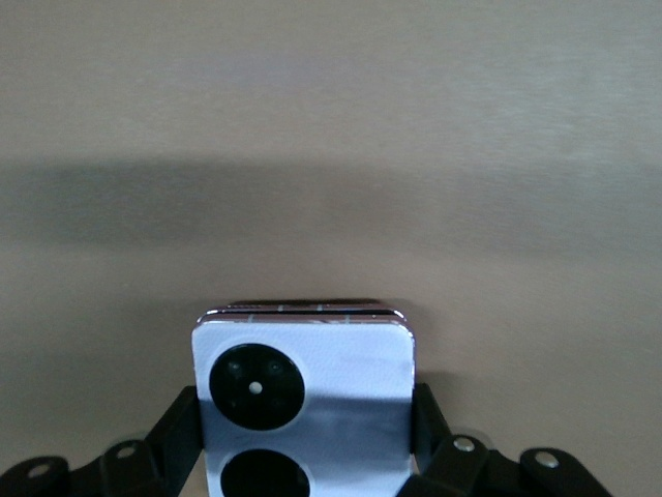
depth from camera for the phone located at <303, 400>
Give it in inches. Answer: 5.2 inches
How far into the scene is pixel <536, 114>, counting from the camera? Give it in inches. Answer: 4.8 inches
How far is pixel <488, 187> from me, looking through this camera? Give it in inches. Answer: 5.1 inches
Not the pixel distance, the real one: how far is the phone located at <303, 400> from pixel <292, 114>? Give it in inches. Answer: 3.7 inches
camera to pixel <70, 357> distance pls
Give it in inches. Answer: 6.0 inches
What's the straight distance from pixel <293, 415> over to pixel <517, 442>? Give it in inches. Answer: 3.4 inches
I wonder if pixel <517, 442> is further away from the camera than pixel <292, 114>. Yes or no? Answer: yes
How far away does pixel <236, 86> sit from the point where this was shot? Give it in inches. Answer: 5.0 inches
